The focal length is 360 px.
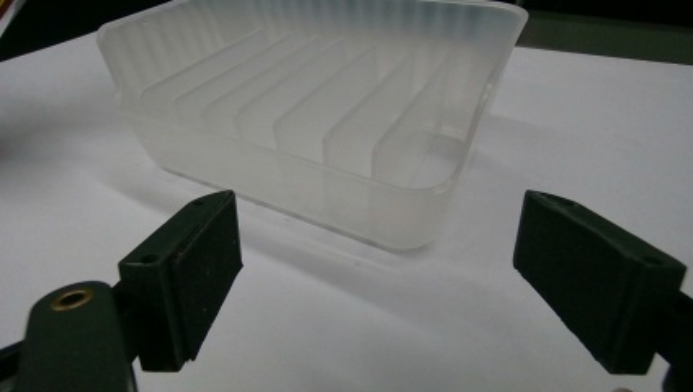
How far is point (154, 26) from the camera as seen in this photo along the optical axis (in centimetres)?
24.5

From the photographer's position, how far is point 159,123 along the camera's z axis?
8.23 inches

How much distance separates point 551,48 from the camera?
4.929 feet

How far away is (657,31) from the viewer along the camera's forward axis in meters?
1.316

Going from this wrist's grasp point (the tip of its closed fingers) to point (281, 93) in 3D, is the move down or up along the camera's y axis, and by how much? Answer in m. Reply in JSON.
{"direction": "up", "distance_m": 0.068}

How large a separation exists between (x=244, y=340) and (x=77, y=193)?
0.175 metres

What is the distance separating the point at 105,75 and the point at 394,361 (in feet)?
1.416

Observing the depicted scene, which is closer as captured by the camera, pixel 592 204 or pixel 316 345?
pixel 316 345

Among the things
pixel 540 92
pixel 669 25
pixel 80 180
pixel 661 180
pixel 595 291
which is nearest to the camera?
pixel 595 291

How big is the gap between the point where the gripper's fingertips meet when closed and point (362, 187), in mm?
51

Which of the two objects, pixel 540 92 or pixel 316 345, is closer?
pixel 316 345

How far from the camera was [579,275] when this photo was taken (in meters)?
0.078

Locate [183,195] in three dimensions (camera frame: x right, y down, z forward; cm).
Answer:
(-10.8, 0.0, 23.7)

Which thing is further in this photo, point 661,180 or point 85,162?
point 85,162

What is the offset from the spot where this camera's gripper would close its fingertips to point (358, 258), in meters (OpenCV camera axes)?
(-0.002, 0.028, 0.079)

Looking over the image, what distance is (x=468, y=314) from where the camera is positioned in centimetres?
16.5

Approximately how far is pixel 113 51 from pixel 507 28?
0.245 meters

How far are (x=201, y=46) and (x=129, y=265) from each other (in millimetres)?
265

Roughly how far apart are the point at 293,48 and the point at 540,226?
23.7 centimetres

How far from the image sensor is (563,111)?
29.3 centimetres

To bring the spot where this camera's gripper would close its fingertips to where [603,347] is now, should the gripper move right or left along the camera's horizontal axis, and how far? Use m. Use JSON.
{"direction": "right", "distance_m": 0.044}

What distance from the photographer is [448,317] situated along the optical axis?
0.164 metres

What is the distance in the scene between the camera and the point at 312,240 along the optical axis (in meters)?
0.202

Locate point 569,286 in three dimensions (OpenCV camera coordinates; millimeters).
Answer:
(52, 21, 81)

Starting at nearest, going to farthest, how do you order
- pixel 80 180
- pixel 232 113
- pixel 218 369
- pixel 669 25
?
pixel 218 369 < pixel 232 113 < pixel 80 180 < pixel 669 25

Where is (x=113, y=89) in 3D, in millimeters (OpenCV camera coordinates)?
(-242, -111, 367)

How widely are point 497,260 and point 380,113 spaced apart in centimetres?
10.6
